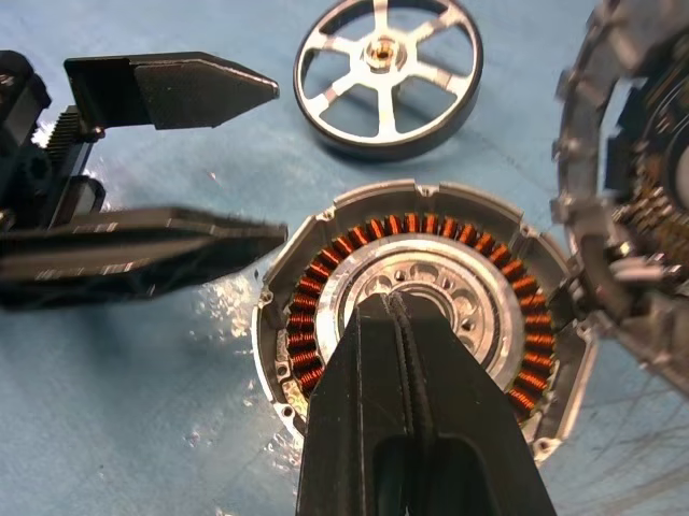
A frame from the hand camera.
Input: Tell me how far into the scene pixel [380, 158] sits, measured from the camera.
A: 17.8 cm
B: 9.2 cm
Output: A: 17.8 cm
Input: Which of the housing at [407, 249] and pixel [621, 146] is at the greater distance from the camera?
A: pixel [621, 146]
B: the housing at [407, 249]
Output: B: the housing at [407, 249]
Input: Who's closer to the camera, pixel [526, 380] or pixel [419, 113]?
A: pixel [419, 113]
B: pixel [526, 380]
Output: B: pixel [526, 380]
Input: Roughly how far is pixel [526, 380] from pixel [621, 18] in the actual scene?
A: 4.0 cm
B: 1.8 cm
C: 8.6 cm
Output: C: 8.6 cm
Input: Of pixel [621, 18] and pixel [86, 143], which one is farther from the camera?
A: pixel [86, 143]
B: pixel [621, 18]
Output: A: pixel [86, 143]
